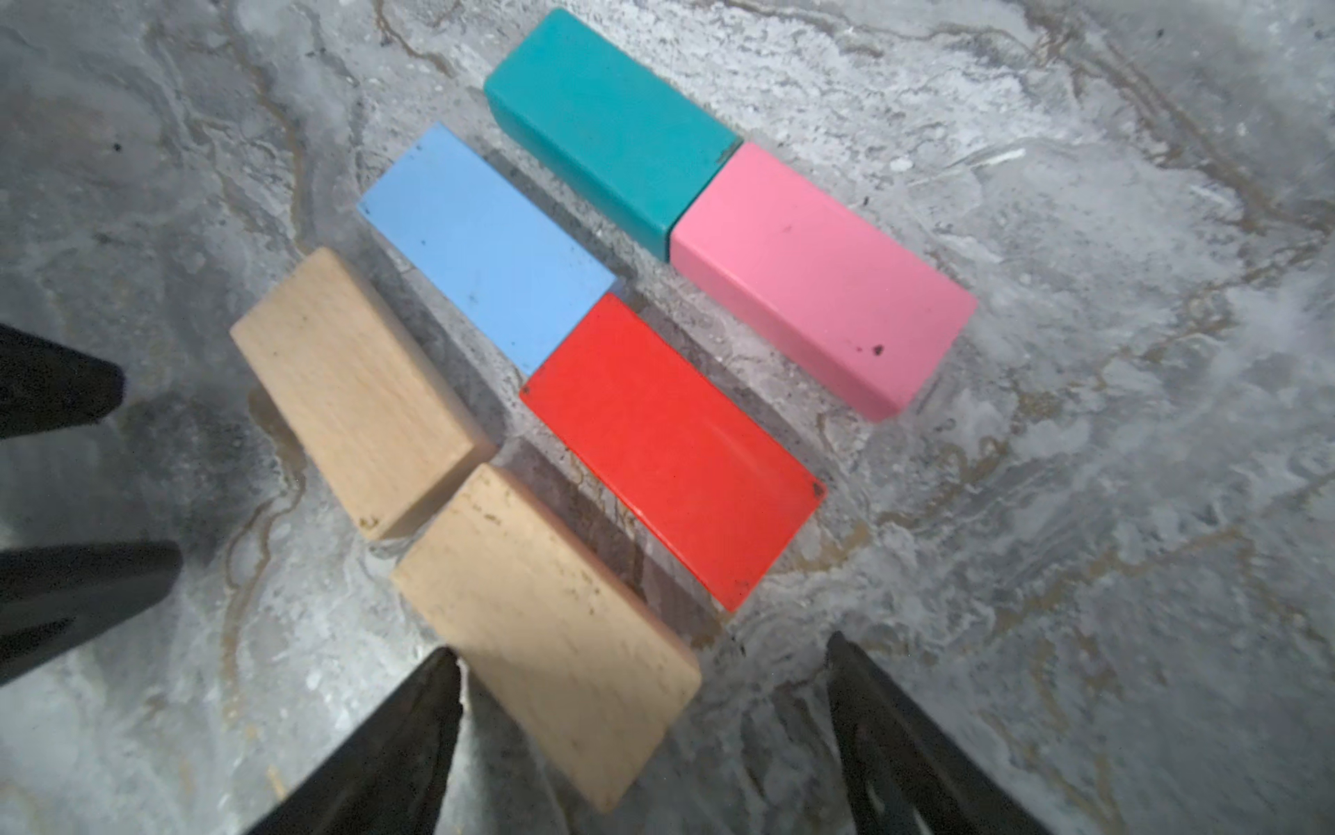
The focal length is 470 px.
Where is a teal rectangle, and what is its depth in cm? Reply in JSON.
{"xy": [623, 137], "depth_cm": 10.8}
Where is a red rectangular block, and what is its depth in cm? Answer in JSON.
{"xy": [716, 488], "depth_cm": 9.2}
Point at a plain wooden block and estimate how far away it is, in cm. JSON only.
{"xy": [391, 436], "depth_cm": 9.7}
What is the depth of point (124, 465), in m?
0.112
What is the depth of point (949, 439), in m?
0.106
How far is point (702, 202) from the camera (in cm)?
10.4
